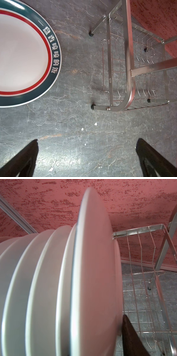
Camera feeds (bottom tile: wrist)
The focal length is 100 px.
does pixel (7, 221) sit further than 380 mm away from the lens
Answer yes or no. yes
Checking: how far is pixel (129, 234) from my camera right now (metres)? 0.20 m
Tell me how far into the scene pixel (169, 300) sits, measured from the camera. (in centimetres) 37 cm
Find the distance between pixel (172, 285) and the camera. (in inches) 15 in
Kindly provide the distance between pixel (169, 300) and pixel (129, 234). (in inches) 14 in
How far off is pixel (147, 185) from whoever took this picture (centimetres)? 23 cm
